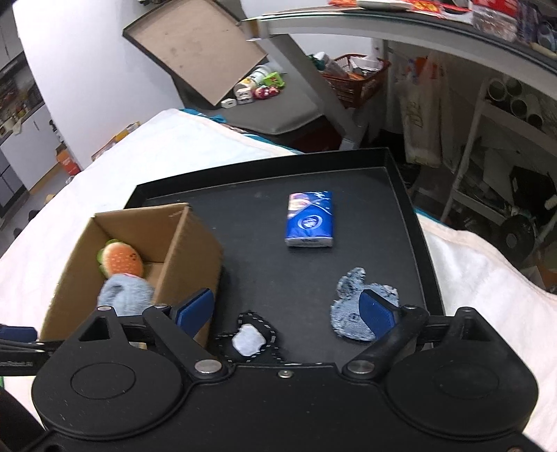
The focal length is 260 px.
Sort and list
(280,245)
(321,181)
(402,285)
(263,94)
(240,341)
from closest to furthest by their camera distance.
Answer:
(240,341)
(402,285)
(280,245)
(321,181)
(263,94)

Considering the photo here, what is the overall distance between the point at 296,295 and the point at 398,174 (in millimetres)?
188

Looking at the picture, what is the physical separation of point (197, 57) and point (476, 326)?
34.07 inches

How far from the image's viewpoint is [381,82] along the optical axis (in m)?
0.551

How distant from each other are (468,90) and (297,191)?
47.4 centimetres

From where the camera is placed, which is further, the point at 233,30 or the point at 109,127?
the point at 109,127

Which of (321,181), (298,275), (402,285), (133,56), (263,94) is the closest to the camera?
(402,285)

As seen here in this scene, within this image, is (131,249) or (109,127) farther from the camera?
(109,127)

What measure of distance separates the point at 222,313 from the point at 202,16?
0.912 metres

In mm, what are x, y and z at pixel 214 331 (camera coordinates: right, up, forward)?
(-72, -104, 242)

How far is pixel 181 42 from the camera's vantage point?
59.9cm

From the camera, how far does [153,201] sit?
39.6 cm

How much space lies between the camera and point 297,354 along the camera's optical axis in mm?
217

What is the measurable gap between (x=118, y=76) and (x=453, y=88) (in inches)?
64.39

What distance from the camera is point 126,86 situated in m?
1.177

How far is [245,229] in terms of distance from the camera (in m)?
0.321

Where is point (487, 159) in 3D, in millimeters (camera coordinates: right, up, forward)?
(535, 185, 516)

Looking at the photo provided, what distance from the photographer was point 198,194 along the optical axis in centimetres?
38.0

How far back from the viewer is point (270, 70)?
747 mm

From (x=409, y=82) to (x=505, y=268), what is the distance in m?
0.464

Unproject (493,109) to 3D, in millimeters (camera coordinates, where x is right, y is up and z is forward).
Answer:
(399, 229, 336)

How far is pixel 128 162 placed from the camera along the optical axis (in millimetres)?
523

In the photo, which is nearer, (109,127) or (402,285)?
(402,285)
